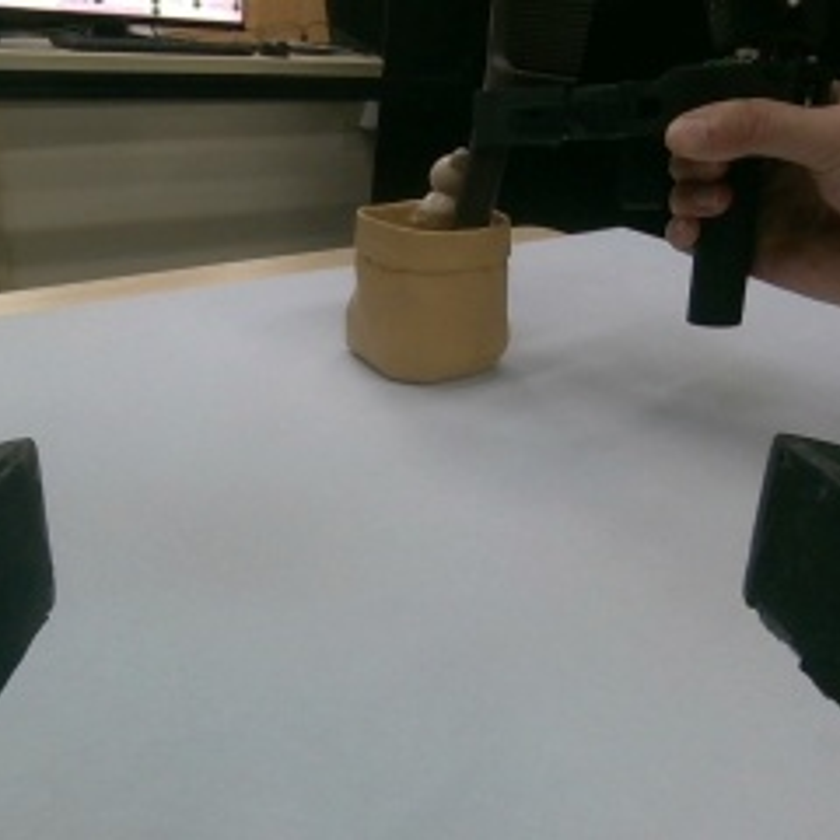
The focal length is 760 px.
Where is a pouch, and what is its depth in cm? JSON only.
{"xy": [432, 288], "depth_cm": 35.5}
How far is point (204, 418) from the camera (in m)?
0.337
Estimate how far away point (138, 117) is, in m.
1.480
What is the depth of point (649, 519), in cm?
28.8
